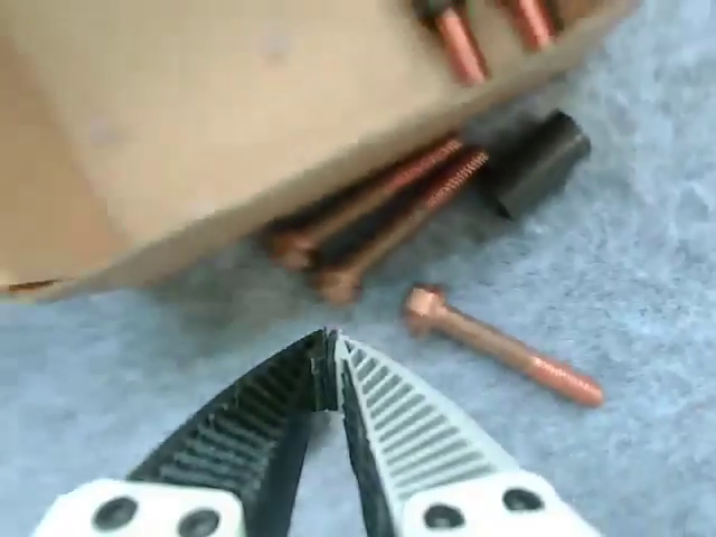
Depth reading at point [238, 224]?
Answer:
Around 14.6cm.
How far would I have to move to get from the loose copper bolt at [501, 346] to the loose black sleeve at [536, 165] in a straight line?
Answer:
Around 6.1cm.
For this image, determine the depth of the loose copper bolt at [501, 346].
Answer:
Around 17.2cm.
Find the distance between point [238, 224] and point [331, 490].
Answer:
Around 10.6cm.
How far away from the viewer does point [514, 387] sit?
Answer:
Around 17.8cm.
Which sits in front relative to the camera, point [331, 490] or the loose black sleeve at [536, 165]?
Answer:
The loose black sleeve at [536, 165].
